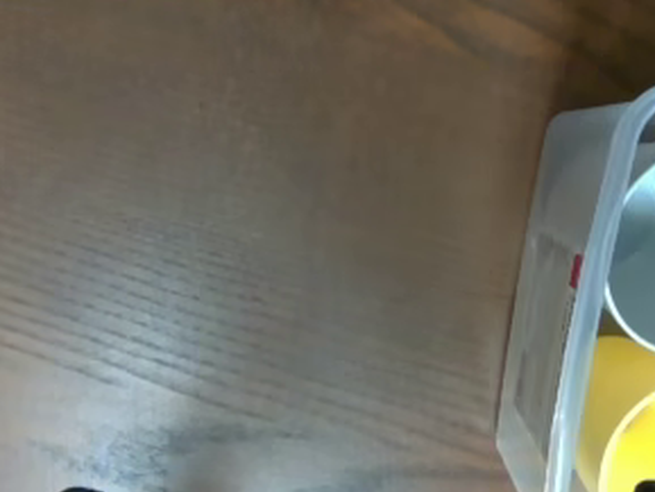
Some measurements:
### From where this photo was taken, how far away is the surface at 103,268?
0.320 m

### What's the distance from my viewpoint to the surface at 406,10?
0.308 m

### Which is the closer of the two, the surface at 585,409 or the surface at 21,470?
The surface at 585,409

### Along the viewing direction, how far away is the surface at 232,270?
0.325 m

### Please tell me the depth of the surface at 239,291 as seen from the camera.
0.327 m

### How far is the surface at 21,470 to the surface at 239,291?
0.130 m

